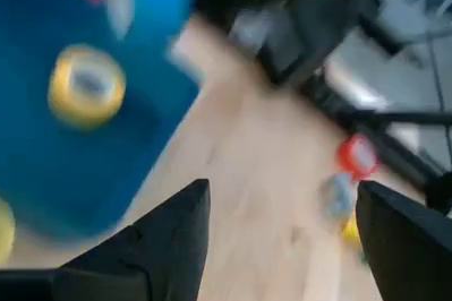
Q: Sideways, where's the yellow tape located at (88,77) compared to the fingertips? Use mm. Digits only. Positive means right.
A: -154
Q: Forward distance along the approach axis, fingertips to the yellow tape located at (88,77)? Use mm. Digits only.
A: 231
